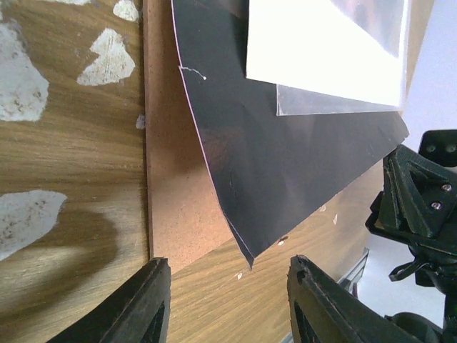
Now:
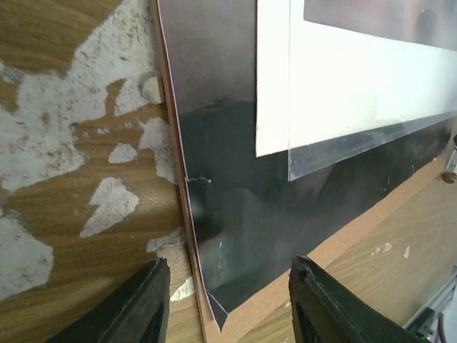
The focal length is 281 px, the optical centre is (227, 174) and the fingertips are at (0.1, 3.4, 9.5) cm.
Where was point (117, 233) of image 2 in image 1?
[111, 94]
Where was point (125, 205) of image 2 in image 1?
[122, 66]
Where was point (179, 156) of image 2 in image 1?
[172, 40]
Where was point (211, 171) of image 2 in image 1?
[205, 70]
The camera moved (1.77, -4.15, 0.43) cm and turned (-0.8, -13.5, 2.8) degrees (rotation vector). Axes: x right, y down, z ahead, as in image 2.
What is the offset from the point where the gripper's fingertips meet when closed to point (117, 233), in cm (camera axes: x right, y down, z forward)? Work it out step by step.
In image 1: (111, 94)
Lens distortion: small
Corrected for the turn = (111, 94) rotated by (0.8, 13.5, -2.8) degrees = (179, 99)
Disparity in y = 99 - 233 = -134 px
Pixels from centre = 99 - 174 = -75 px
Depth = (focal length * move down - pixels from centre * move ahead) / disparity = (281 * (-4.15) - (-75) * 0.43) / (-134) = (-1166.15 - (-32.25)) / (-134) = -1133.9 / (-134) = 8.5 cm
Right of the camera = (x - centre x) * depth / focal length = (117 - 227) * 8.5 / 281 = -3.3 cm
Down from the camera = (y - centre y) * depth / focal length = (233 - 174) * 8.5 / 281 = 1.8 cm
From the fingertips = (right, down, depth) - fingertips = (-3.3, 1.8, 8.5) - (0.1, 3.4, 9.5) = (-3.4, -1.6, -1.0) cm
Between the fingers? no
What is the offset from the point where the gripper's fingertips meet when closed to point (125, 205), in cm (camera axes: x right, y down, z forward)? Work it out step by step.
In image 1: (122, 66)
Lens distortion: small
Corrected for the turn = (122, 66) rotated by (0.8, 13.5, -2.8) degrees = (187, 71)
Disparity in y = 71 - 205 = -134 px
Pixels from centre = 71 - 174 = -103 px
Depth = (focal length * move down - pixels from centre * move ahead) / disparity = (281 * (-4.15) - (-103) * 0.43) / (-134) = (-1166.15 - (-44.29)) / (-134) = -1121.86 / (-134) = 8.4 cm
Right of the camera = (x - centre x) * depth / focal length = (125 - 227) * 8.4 / 281 = -3.0 cm
Down from the camera = (y - centre y) * depth / focal length = (205 - 174) * 8.4 / 281 = 0.9 cm
From the fingertips = (right, down, depth) - fingertips = (-3.0, 0.9, 8.4) - (0.1, 3.4, 9.5) = (-3.1, -2.5, -1.1) cm
Between the fingers? no
